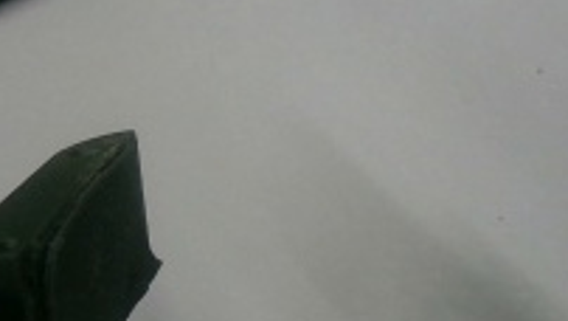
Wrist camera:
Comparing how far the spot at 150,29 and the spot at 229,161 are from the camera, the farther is the spot at 150,29.
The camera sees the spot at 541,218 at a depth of thirteen centimetres.
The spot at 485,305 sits thirteen centimetres from the camera.
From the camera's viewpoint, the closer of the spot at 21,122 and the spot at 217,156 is the spot at 217,156.
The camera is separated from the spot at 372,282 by fourteen centimetres.
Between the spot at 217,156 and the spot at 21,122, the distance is seven centimetres.
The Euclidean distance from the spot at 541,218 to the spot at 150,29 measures thirteen centimetres.
